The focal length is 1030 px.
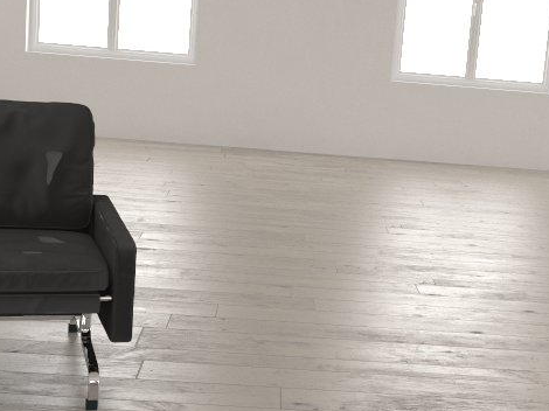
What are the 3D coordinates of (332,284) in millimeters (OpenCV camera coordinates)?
(309, 419, 5483)

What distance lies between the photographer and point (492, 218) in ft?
25.6

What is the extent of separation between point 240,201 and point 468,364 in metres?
3.69

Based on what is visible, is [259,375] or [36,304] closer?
[36,304]

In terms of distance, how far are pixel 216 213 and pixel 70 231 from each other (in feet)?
10.4

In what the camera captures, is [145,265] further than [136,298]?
Yes

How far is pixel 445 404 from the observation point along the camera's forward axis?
3.82 m

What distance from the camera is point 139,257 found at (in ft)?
19.0

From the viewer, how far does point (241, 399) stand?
374 centimetres

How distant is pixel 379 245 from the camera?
6.54 m

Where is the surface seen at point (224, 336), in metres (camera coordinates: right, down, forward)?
(-0.21, 0.56, 4.46)

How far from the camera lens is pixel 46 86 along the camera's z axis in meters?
10.9

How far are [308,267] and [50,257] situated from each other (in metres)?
2.53

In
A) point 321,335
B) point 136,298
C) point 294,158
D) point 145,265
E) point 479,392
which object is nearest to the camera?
point 479,392

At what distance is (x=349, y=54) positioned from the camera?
1081 cm

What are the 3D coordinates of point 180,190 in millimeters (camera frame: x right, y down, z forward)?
(-721, -113, 8029)

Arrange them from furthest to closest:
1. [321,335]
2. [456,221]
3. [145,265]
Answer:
[456,221]
[145,265]
[321,335]

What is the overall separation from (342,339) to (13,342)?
1.38 meters

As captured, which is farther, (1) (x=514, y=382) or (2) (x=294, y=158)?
(2) (x=294, y=158)

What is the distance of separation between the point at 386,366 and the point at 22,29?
7.65 m

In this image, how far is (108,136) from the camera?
11.0 m

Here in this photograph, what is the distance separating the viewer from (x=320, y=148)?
10988mm

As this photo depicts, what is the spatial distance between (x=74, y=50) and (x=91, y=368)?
7.82 m
